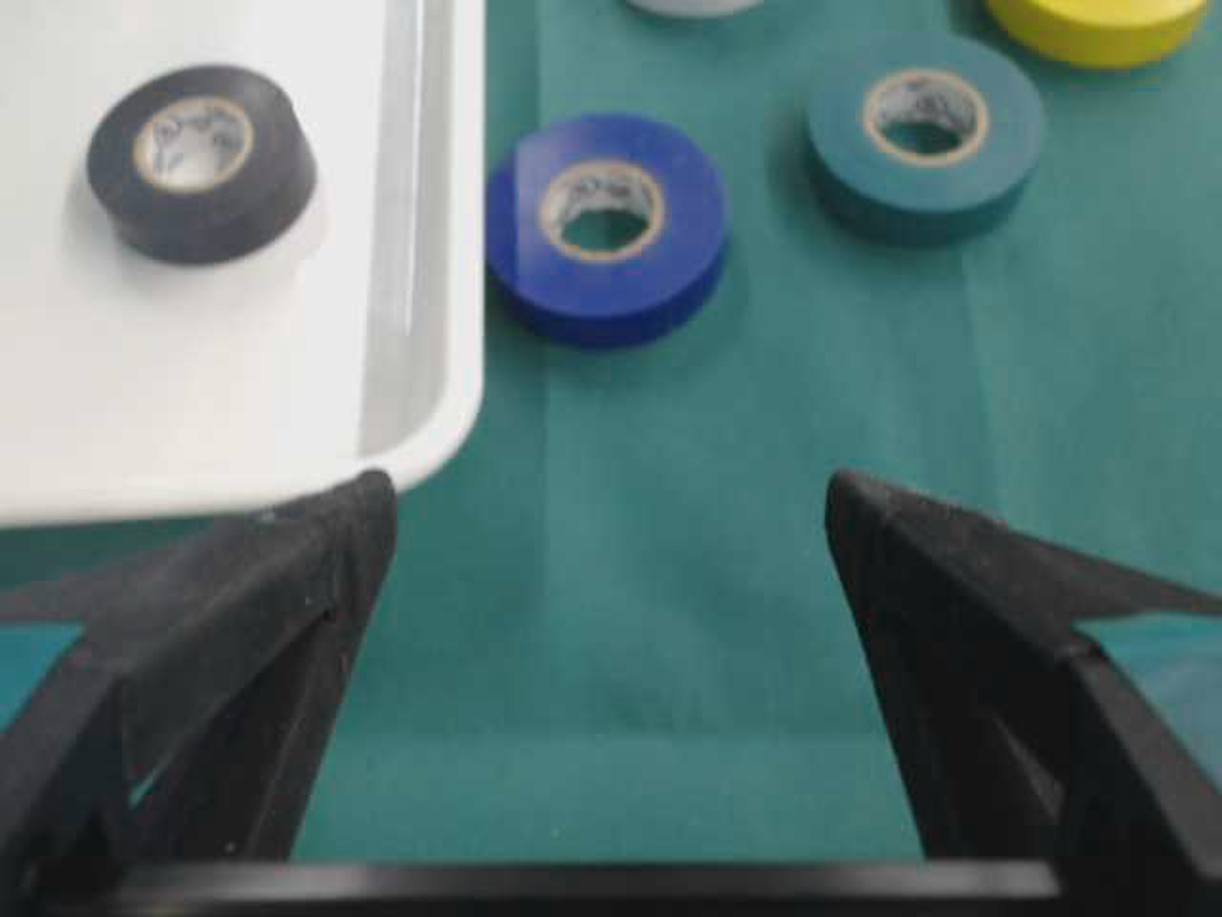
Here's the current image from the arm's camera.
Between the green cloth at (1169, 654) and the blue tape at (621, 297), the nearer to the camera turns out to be the green cloth.
